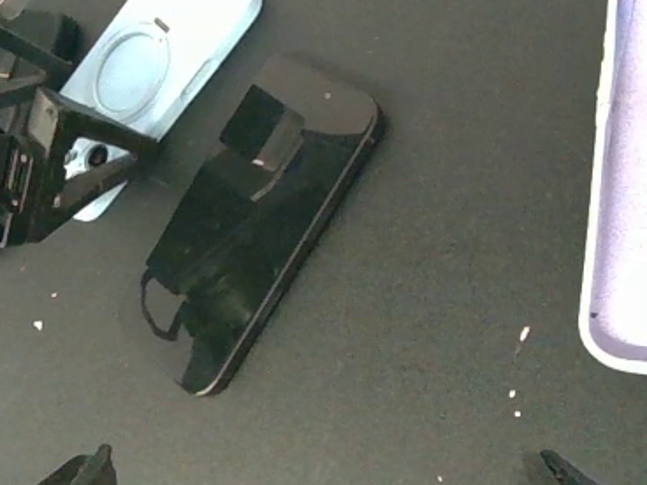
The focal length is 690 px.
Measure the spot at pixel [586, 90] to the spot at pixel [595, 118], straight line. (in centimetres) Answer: 1.2 cm
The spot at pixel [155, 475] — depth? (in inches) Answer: 11.7 in
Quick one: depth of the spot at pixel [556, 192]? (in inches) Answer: 9.8 in
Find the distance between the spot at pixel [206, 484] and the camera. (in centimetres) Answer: 28.3 cm
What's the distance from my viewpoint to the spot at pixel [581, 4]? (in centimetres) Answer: 26.2 cm
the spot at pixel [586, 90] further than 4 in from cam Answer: yep
